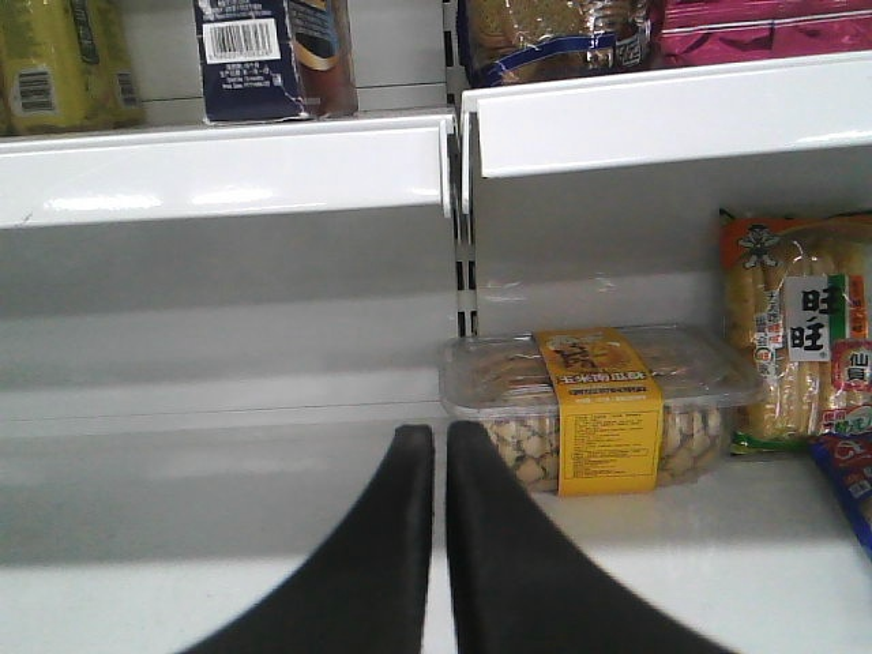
[INFO] estimated depth of the box seen at <495, 382>: 52.8 centimetres.
[INFO] the yellow label seen at <609, 398> width: 7.1 centimetres.
[INFO] distance from camera to the yellow label seen at <609, 398>: 47.9 centimetres.
